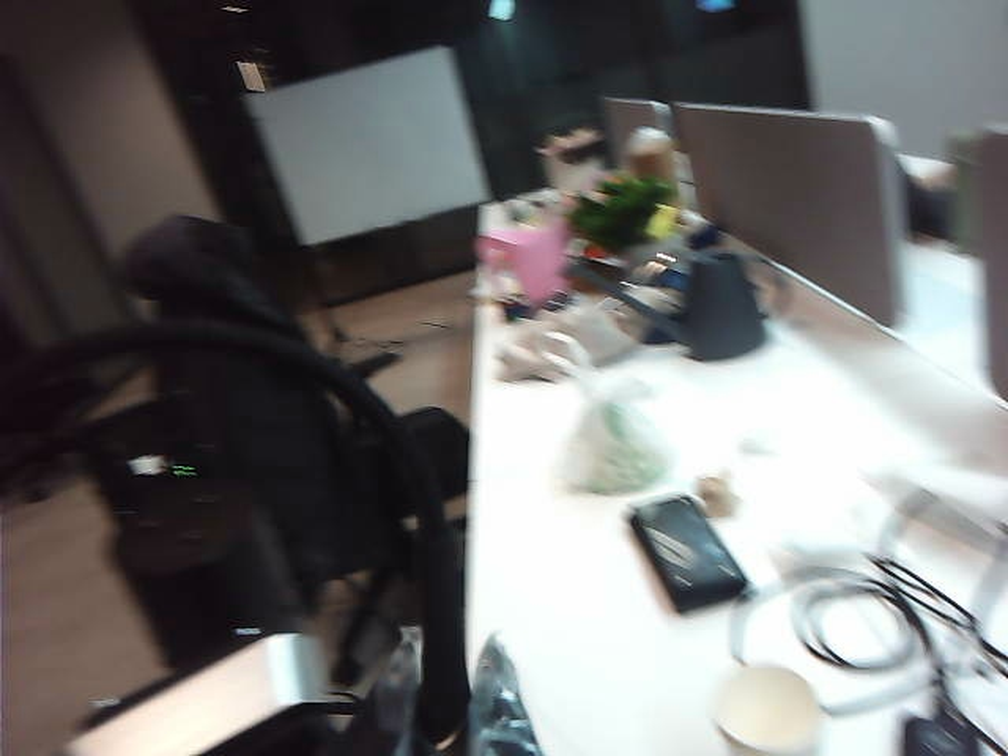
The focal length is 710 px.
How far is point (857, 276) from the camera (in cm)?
122.8
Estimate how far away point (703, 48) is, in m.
4.283
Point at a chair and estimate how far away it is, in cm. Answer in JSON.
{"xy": [238, 408], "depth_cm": 154.0}
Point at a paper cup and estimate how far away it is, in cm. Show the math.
Position in the image: (769, 709)
Opposite edges: (715, 710), (822, 710)
Span in pixels = 822 - 715 = 107 px
Physical span ≈ 6.9 cm
Distance = focal length × physical span / span in pixels = 710 × 6.9 / 107 = 45.8 cm
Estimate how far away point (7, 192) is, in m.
4.304
